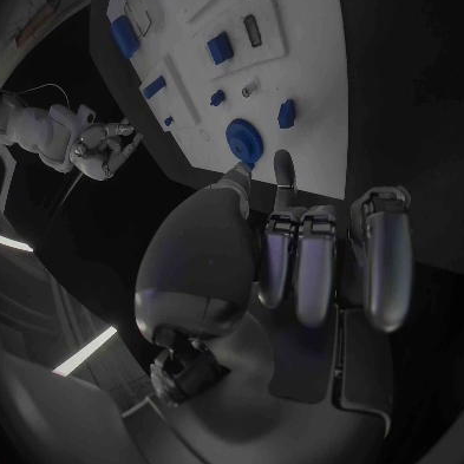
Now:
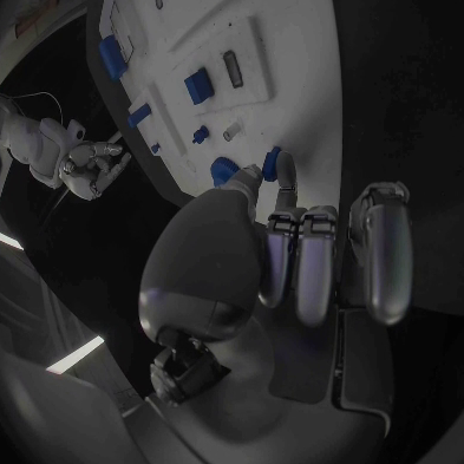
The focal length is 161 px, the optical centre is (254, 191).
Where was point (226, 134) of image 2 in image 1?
[244, 90]
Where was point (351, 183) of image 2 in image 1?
[357, 129]
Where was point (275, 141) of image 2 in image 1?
[289, 93]
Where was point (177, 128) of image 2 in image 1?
[192, 97]
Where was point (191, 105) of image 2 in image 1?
[211, 67]
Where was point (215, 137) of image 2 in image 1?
[231, 99]
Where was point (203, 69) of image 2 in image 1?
[224, 33]
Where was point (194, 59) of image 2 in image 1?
[214, 25]
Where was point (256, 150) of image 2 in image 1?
[271, 105]
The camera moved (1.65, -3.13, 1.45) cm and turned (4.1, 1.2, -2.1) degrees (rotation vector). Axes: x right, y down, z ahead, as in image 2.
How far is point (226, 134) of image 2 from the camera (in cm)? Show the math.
In image 1: (244, 90)
Lens distortion: too large to triangulate
Estimated depth: about 15.2 cm
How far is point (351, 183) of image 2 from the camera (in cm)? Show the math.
In image 1: (357, 129)
Lens distortion: too large to triangulate
Estimated depth: about 13.0 cm
